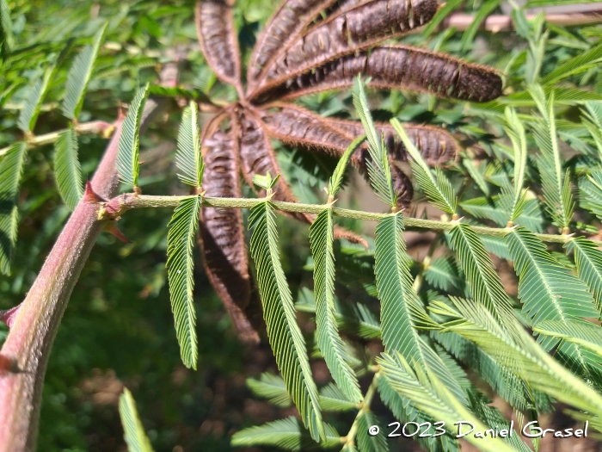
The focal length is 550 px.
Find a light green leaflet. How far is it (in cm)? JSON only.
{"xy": [282, 318], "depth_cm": 10.1}
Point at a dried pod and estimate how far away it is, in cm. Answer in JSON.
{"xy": [224, 228], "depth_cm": 12.7}
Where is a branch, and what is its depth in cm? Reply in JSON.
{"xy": [297, 207], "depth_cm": 10.9}
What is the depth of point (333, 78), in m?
0.132
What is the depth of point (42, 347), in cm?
9.3
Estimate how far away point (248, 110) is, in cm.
13.9
